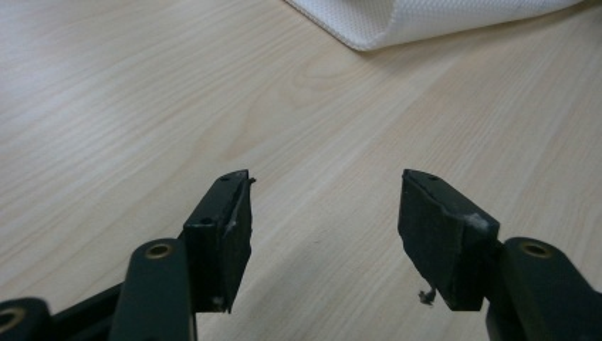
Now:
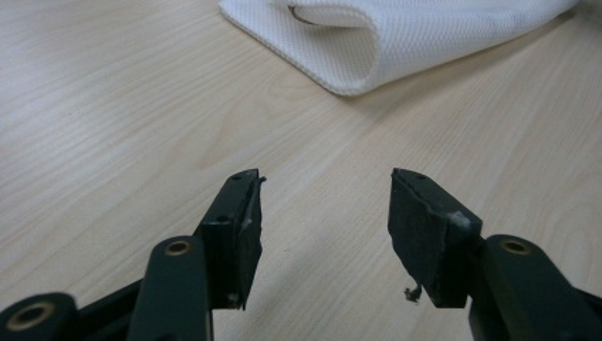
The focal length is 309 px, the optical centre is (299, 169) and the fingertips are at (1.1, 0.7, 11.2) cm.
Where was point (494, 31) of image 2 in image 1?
[519, 5]
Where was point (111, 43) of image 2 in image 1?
[134, 33]
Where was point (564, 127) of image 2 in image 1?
out of view
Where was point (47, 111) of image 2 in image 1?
[69, 105]
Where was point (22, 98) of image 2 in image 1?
[38, 95]
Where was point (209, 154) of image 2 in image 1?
[236, 144]
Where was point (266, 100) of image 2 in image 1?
[290, 90]
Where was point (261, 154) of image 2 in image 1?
[288, 144]
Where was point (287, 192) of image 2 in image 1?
[316, 183]
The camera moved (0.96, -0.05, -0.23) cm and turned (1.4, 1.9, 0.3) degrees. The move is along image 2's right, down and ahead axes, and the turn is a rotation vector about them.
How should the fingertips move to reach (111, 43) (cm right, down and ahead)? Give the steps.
Match in image 1: (134, 33)
Lens distortion: small
With the camera's turn undone = (134, 33) rotated by (-1.4, -1.9, -0.3) degrees = (122, 40)
Disparity in x = 122 - 111 = 11 px
Pixels from centre = 122 - 299 = -177 px
Depth = (focal length * move right - pixels from centre * move ahead) / disparity = (309 * 0.96 - (-177) * (-0.23)) / 11 = (296.64 - 40.71) / 11 = 255.93 / 11 = 23.3 cm
Right of the camera ≈ -14.4 cm
Down from the camera ≈ -9.7 cm
From the fingertips = (right, down, depth) - fingertips = (-14.4, -9.7, 23.3) - (1.1, 0.7, 11.2) = (-15.5, -10.4, 12.1) cm
Between the fingers? no
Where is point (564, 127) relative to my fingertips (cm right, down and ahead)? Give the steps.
Match in image 1: out of view, so can't triangulate
Depth ≈ 21.4 cm
Right of the camera ≈ 18.6 cm
Down from the camera ≈ -3.0 cm
From the fingertips = (right, down, depth) - fingertips = (18.6, -3.0, 21.4) - (1.1, 0.7, 11.2) = (17.5, -3.7, 10.2) cm
Between the fingers? no
